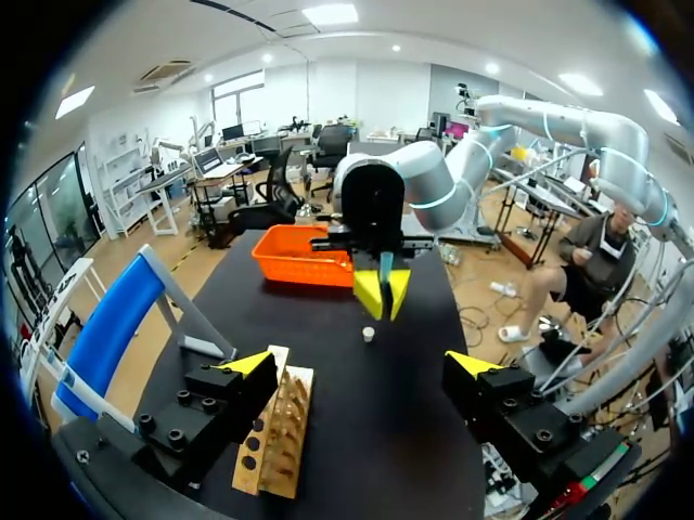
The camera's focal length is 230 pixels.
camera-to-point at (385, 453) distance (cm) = 27.9
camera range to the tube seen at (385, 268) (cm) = 18.8
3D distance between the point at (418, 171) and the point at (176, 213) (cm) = 411.5
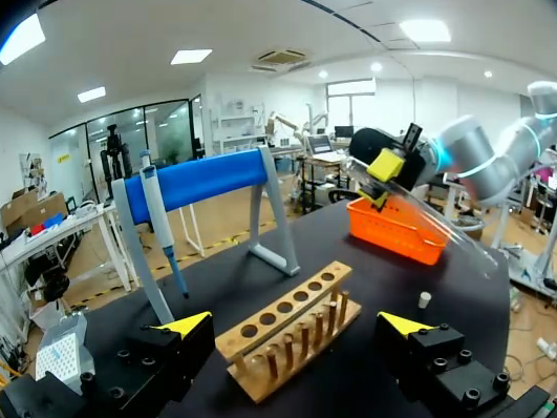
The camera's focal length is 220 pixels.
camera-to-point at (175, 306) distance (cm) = 39.6
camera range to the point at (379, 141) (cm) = 28.6
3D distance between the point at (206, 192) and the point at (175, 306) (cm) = 24.5
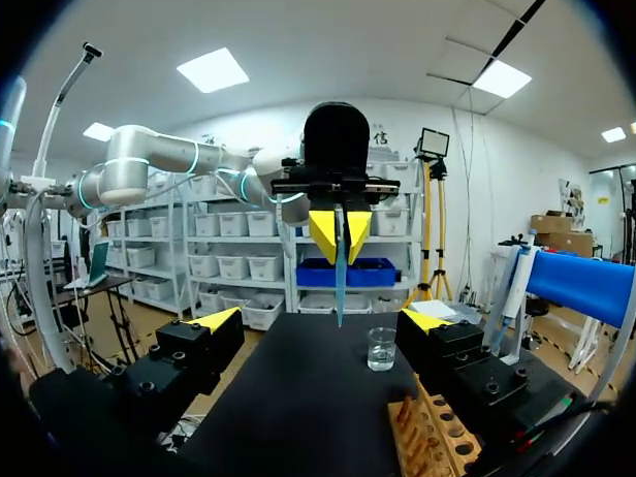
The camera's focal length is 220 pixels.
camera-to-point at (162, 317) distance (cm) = 204.5
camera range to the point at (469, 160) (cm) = 213.1
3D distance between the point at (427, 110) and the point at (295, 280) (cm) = 254.4
